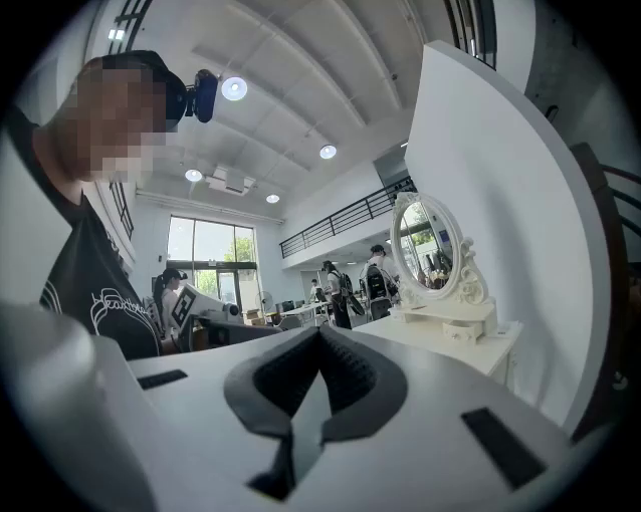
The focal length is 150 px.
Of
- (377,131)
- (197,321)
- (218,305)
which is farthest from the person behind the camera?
(377,131)

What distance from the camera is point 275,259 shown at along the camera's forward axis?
6684mm

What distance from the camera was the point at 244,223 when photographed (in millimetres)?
6178

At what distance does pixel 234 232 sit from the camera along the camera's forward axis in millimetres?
5877

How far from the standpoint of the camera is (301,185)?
5976 millimetres

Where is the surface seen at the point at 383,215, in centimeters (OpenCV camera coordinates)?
(192.7, -124.6, 436.2)

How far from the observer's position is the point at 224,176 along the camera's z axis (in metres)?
4.08

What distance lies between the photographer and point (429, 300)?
0.82m

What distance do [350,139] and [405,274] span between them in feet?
17.89

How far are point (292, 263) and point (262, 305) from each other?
218.8 cm

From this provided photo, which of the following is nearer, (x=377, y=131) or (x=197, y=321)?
(x=197, y=321)

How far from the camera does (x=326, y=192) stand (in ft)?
18.25

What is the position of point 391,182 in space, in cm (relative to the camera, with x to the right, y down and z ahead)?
(222.1, -231.2, 421.0)

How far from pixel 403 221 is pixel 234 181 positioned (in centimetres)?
509.1

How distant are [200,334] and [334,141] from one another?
5.92 meters

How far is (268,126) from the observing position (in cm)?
350.2

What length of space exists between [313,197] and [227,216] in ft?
12.16

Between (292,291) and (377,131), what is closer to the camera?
(377,131)

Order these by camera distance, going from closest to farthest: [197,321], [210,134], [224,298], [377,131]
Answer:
1. [197,321]
2. [210,134]
3. [377,131]
4. [224,298]

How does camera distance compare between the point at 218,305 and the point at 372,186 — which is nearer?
the point at 218,305

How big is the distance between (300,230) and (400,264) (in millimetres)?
5659

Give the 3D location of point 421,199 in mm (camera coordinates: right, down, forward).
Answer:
(583, -326, 748)

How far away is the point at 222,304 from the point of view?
0.21 metres
